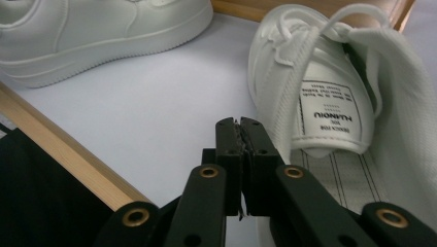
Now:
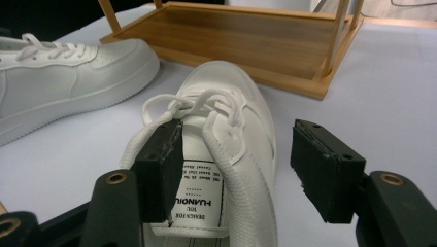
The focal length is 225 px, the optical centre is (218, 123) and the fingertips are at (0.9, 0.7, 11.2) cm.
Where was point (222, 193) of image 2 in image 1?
[358, 112]
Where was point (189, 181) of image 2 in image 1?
[323, 99]
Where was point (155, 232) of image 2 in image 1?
[298, 144]
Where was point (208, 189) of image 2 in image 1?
[345, 107]
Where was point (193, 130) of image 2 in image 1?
[315, 58]
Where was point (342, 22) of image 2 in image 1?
out of view
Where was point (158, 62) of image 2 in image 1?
[212, 10]
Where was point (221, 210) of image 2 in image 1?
[360, 127]
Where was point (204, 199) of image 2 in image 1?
[345, 114]
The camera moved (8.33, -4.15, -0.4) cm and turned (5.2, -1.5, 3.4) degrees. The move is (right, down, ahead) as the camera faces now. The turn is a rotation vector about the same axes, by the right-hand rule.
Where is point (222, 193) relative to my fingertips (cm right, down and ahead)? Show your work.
Same point in image 1: (358, 112)
Lens distortion: small
With the camera's turn undone = (358, 112) rotated by (-5.2, 1.5, -3.4) degrees = (366, 124)
Shift in x = 366 - 222 = 144 px
Pixels from centre = 366 - 218 = 148 px
Depth = (focal length · move right - pixels from centre · move ahead) / shift = (225 · 8.33 - 148 · (-0.4)) / 144 = (1874.25 - (-59.2)) / 144 = 1933.45 / 144 = 13.4 cm
Right of the camera = (x - centre x) · depth / focal length = (222 - 218) · 13.4 / 225 = 0.2 cm
Down from the camera = (y - centre y) · depth / focal length = (193 - 123) · 13.4 / 225 = 4.2 cm
Offset = (right, down, depth) - fingertips = (0.2, 4.2, 13.4) - (0.9, 0.7, 11.2) = (-0.7, 3.5, 2.2) cm
Between the fingers? no
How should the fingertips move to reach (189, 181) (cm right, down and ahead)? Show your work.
Same point in image 1: (323, 99)
Lens distortion: small
With the camera's turn undone = (323, 99) rotated by (-5.2, 1.5, -3.4) degrees = (328, 113)
Shift in x = 328 - 189 = 139 px
Pixels from centre = 328 - 218 = 110 px
Depth = (focal length · move right - pixels from centre · move ahead) / shift = (225 · 8.33 - 110 · (-0.4)) / 139 = (1874.25 - (-44)) / 139 = 1918.25 / 139 = 13.8 cm
Right of the camera = (x - centre x) · depth / focal length = (189 - 218) · 13.8 / 225 = -1.8 cm
Down from the camera = (y - centre y) · depth / focal length = (181 - 123) · 13.8 / 225 = 3.6 cm
Offset = (right, down, depth) - fingertips = (-1.8, 3.6, 13.8) - (0.9, 0.7, 11.2) = (-2.7, 2.9, 2.6) cm
Between the fingers? no
